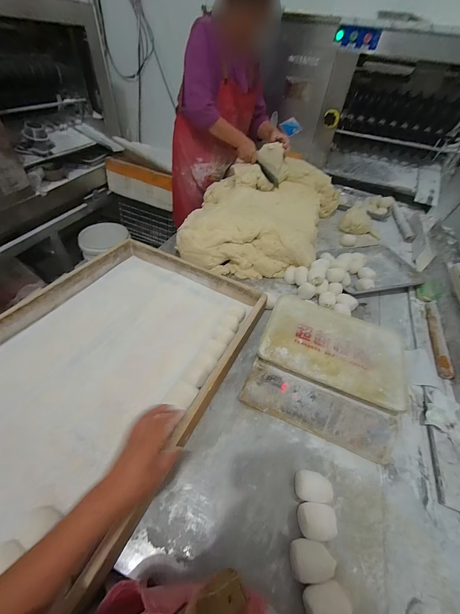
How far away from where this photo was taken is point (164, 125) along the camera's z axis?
2.145 m

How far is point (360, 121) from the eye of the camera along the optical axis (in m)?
1.470

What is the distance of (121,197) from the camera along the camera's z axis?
1836mm

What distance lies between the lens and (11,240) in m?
1.310

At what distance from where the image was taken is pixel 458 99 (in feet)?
4.169

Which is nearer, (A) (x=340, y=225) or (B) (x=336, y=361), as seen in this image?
(B) (x=336, y=361)

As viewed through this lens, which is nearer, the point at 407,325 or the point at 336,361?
the point at 336,361

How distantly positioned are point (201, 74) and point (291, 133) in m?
0.664

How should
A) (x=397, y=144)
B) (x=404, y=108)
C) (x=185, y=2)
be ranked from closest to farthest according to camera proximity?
(x=404, y=108), (x=397, y=144), (x=185, y=2)

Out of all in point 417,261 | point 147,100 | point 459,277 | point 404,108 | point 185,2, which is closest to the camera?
point 459,277

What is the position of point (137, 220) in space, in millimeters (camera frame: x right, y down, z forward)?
(-707, -664, 1916)

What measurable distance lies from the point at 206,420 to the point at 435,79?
192.4cm

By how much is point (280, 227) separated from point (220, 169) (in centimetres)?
61.1

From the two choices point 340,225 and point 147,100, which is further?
point 147,100

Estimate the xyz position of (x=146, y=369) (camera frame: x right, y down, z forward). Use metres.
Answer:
(-0.205, 0.153, 0.611)

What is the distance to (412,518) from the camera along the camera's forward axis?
18.71 inches

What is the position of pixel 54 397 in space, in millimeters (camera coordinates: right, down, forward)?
(-392, 203, 559)

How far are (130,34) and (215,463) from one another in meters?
2.679

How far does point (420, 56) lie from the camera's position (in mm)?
1227

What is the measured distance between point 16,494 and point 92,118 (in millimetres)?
2009

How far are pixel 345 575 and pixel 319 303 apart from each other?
646 mm

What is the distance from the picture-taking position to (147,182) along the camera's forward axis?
5.418 feet

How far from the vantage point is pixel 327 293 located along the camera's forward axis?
86.1 cm
